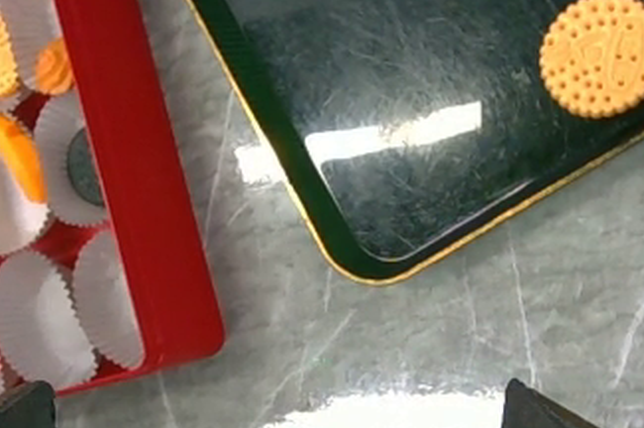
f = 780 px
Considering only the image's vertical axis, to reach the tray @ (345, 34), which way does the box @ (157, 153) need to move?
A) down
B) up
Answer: B)
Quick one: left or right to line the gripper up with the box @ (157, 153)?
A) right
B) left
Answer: B)
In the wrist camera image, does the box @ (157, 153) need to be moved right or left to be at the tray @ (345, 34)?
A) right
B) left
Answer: A)
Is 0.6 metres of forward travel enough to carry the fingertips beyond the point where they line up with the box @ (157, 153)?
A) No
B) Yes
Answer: B)
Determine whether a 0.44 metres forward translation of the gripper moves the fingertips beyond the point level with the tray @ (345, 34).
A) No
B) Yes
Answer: B)
